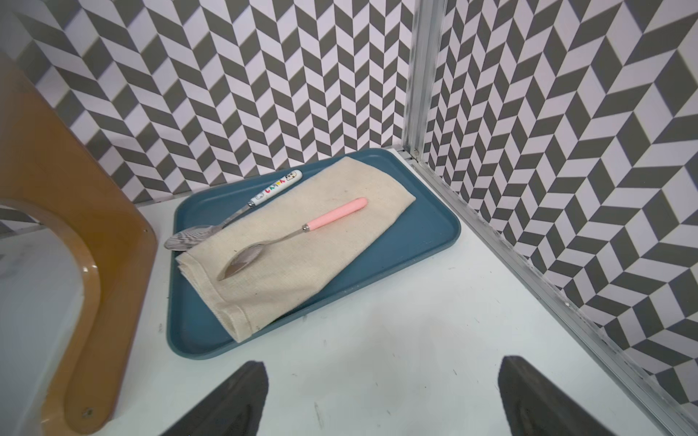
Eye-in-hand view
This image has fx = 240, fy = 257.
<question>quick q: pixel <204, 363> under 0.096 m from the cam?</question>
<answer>no</answer>
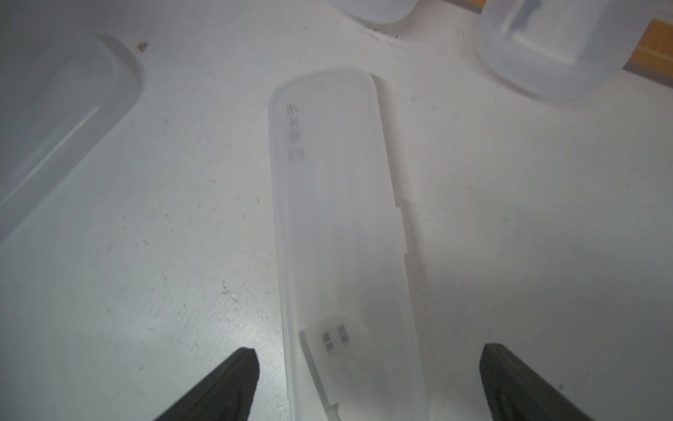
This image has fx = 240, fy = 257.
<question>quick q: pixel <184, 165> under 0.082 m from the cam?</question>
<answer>no</answer>
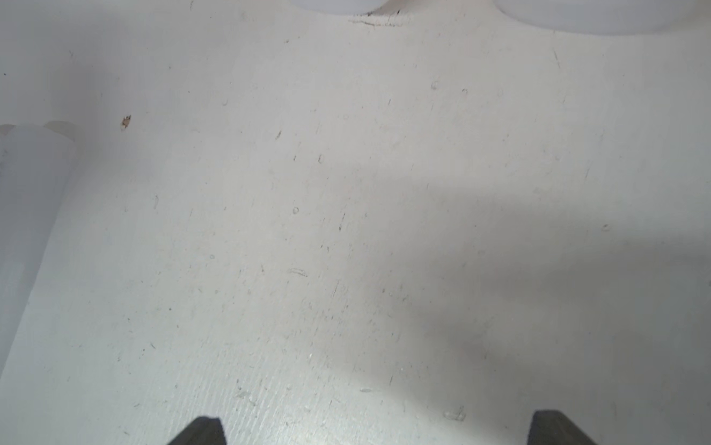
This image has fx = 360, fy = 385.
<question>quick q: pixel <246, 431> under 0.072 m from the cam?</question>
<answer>no</answer>
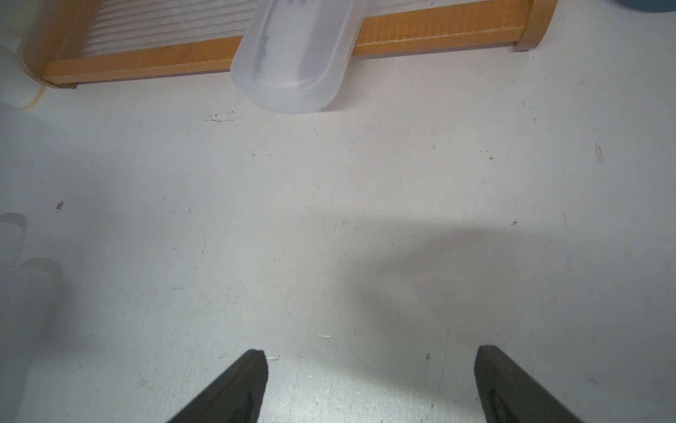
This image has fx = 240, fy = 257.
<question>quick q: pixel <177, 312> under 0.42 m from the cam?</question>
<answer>yes</answer>
